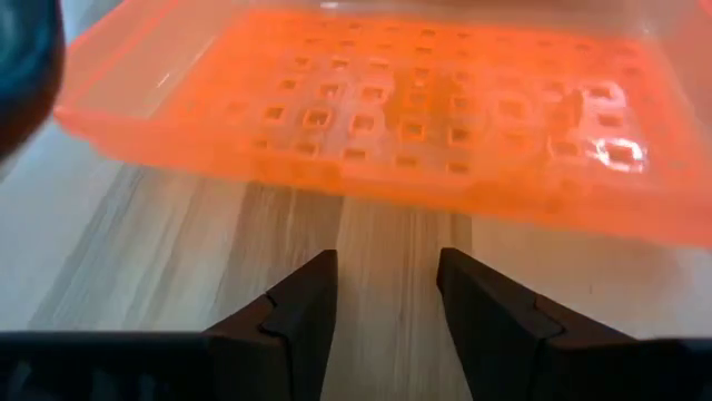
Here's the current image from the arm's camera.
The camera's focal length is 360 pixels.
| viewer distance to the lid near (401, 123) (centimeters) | 14 |
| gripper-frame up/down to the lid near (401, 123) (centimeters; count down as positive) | -4 |
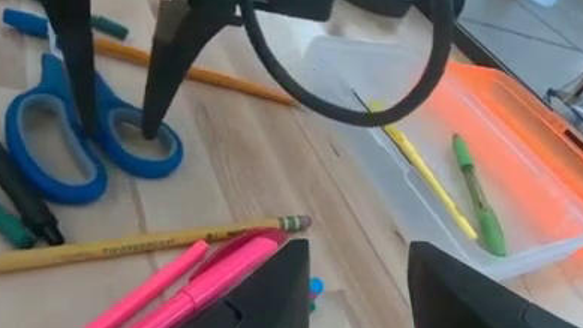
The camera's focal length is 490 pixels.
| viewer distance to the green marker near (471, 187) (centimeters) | 35 |
